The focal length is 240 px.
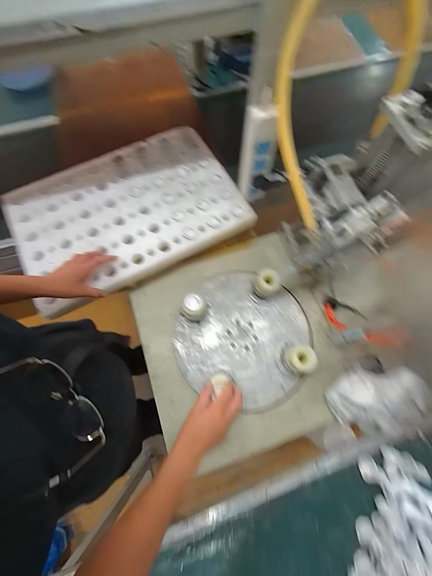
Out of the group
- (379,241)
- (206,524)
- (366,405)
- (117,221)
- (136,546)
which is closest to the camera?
(136,546)

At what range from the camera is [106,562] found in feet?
0.866

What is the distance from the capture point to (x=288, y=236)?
66.9 centimetres

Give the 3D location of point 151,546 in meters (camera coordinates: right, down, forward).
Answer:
(-0.077, 0.309, 0.283)

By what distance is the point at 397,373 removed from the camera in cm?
47.3

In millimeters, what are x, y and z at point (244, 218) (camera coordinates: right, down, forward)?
(71, -174, 591)

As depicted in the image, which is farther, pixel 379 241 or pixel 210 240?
pixel 210 240

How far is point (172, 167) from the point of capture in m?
0.660

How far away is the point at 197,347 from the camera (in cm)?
59.4

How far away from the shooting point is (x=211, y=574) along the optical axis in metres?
0.419

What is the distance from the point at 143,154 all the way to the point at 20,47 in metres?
0.343

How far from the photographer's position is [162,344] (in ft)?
1.943

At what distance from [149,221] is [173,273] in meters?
0.149

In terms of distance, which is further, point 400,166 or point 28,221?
point 28,221

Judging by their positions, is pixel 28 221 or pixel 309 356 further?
pixel 28 221

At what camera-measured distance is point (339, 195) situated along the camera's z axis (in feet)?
1.618

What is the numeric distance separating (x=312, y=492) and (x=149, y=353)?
1.428 feet

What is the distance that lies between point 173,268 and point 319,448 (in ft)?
1.745

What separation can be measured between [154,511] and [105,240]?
20.90 inches

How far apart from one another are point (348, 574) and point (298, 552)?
86 mm

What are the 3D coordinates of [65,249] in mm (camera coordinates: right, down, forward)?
(-368, -94, 577)

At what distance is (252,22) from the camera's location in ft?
1.182

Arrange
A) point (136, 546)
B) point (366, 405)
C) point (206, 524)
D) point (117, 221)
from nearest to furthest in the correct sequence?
point (136, 546)
point (206, 524)
point (366, 405)
point (117, 221)
